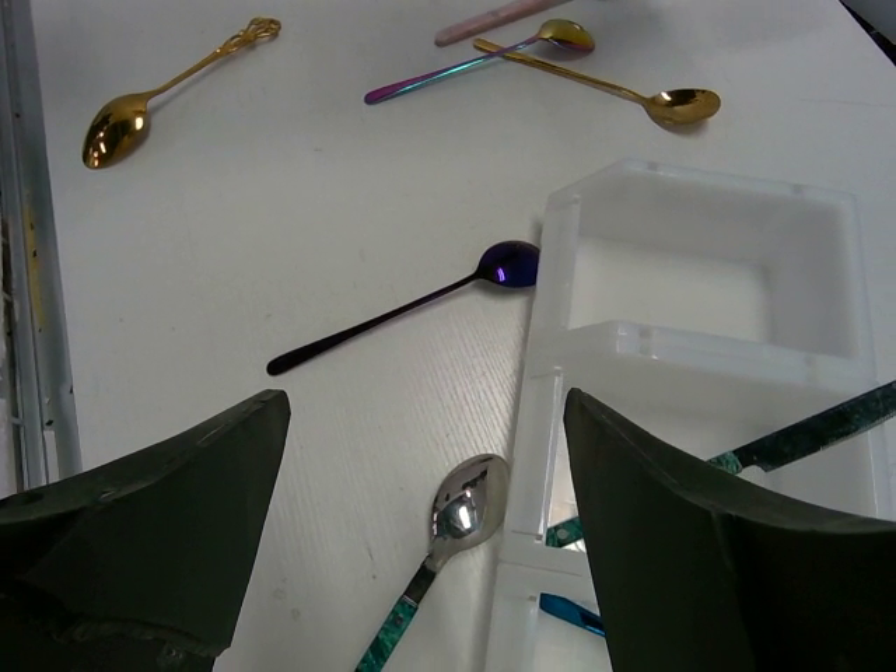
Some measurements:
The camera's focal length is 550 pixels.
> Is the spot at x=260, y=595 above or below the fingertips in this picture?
Below.
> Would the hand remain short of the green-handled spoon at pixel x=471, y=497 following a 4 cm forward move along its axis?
Yep.
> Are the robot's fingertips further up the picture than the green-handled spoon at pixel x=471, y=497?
Yep.
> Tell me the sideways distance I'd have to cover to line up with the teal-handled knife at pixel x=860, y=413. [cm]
Right by 21.5 cm.
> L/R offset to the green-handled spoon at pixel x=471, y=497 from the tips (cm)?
Right by 2.0 cm.
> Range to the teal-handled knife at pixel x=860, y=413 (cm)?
Approximately 27.6 cm.
